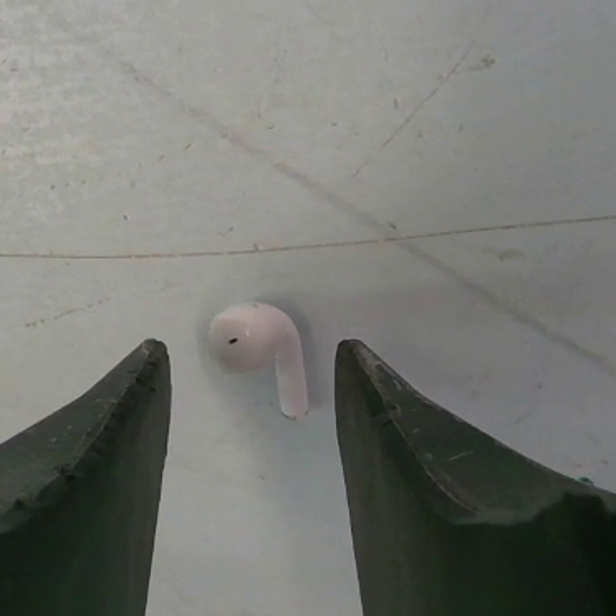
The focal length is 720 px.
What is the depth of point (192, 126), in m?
0.145
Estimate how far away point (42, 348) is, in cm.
17.0
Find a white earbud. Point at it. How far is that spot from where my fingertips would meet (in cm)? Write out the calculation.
Where the fingertips would meet: at (247, 351), depth ≈ 14.9 cm
White earbud: at (252, 338), depth ≈ 15.7 cm
Forward = object depth - fingertip depth = 15.7 - 14.9 = 0.8 cm
Right of the fingertips ≈ 0.1 cm
Down from the fingertips ≈ -0.2 cm
Total distance = √(forward² + right² + down²) = √(0.8² + 0.1² + (-0.2)²) = 0.8 cm
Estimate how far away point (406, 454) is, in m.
0.085
